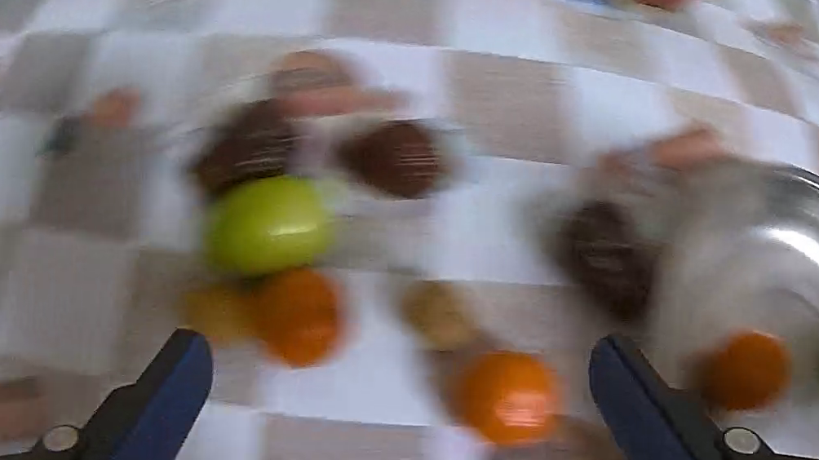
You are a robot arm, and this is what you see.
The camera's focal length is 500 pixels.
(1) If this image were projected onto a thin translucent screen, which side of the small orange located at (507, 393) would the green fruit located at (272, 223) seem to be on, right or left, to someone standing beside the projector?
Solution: Left.
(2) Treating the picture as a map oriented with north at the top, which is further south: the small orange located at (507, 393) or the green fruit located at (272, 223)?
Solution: The small orange.
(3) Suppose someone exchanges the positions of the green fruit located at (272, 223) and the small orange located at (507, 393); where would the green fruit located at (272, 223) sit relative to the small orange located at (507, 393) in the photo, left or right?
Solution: Right.
